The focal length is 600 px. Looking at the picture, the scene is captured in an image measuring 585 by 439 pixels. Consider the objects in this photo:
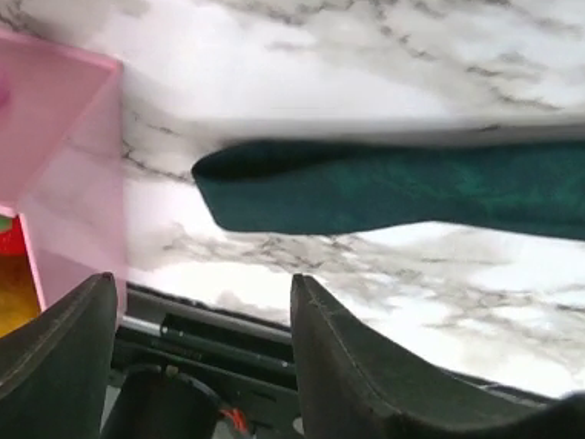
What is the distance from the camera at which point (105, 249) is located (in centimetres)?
25.8

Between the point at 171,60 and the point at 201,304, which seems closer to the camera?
the point at 171,60

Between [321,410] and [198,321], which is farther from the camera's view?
[198,321]

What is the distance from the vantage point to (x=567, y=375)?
11.04 inches

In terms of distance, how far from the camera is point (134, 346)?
1.161 ft

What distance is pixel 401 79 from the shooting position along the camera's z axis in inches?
7.54

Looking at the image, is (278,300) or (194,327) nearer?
(278,300)

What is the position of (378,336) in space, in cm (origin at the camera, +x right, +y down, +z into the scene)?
(1.4, 2.0, 10.4)

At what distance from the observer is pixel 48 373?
8.9 centimetres

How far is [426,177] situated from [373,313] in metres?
0.10

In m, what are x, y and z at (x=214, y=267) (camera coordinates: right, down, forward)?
(-0.038, 0.023, 0.289)

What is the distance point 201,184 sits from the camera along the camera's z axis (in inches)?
8.61

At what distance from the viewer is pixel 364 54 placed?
0.616ft

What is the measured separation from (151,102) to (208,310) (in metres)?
0.14

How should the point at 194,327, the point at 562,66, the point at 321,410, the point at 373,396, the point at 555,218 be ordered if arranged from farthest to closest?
the point at 194,327
the point at 555,218
the point at 562,66
the point at 321,410
the point at 373,396

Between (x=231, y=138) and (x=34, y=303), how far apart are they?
0.332ft

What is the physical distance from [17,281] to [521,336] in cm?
21.1

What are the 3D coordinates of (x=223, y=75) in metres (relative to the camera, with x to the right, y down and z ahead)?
(-0.024, -0.049, 0.206)

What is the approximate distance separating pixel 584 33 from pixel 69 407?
0.16m

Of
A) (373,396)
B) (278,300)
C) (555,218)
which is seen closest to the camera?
(373,396)

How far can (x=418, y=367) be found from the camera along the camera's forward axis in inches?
3.62

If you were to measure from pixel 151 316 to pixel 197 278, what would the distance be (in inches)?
2.38

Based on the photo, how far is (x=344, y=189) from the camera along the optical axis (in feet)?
0.67
